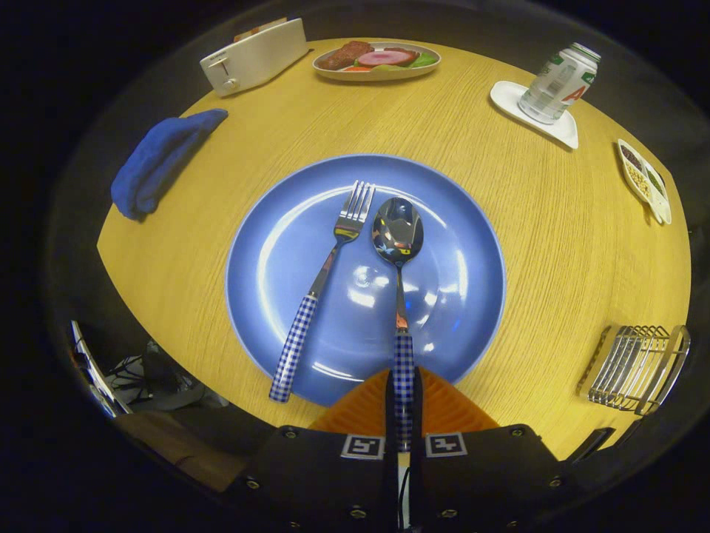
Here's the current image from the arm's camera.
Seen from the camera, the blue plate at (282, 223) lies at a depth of 7.4 in.
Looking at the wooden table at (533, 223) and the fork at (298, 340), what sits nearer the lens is the fork.
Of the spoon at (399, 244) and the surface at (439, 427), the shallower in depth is the surface at (439, 427).
